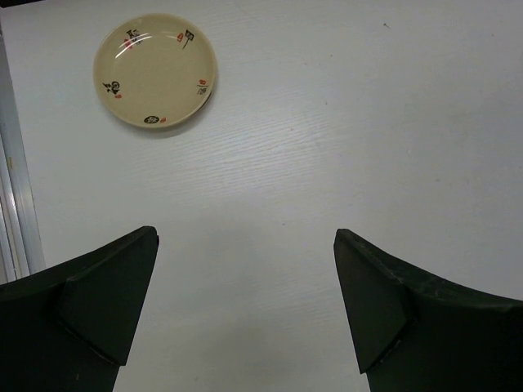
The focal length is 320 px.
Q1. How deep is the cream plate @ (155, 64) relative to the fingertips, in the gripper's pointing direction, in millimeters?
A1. 316mm

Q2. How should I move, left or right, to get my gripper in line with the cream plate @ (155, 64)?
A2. left

